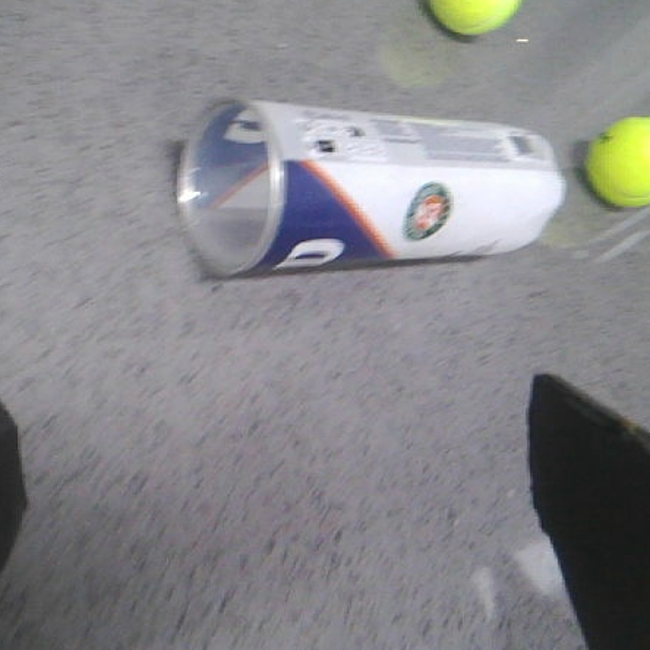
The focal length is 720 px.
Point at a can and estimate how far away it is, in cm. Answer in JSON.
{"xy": [287, 185], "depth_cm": 28.6}
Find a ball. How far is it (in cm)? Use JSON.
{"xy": [639, 161], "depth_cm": 52.3}
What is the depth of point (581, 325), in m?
0.477
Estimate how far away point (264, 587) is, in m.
0.274
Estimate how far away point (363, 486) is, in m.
0.321
